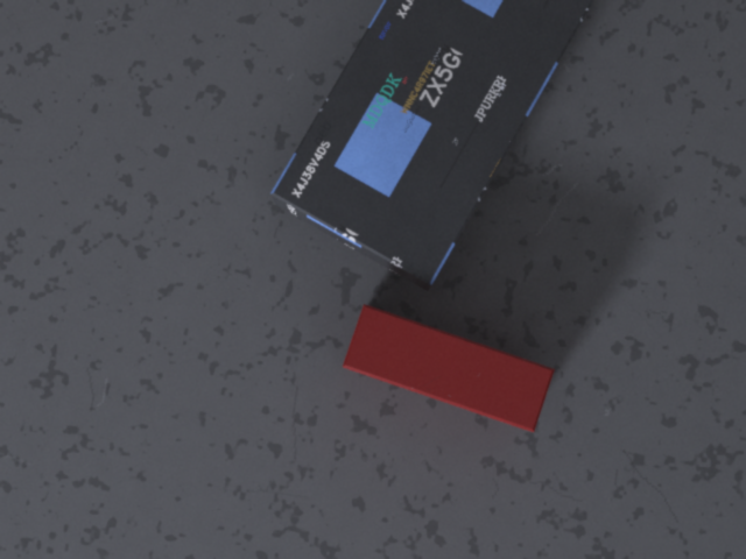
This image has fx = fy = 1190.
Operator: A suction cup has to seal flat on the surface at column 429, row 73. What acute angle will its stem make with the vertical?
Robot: approx. 0 deg
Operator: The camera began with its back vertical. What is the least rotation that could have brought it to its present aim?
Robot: approx. 85 deg
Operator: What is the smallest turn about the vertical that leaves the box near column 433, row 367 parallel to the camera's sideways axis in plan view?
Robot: approx. 19 deg
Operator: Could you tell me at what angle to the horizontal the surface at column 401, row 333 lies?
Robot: approx. 0 deg
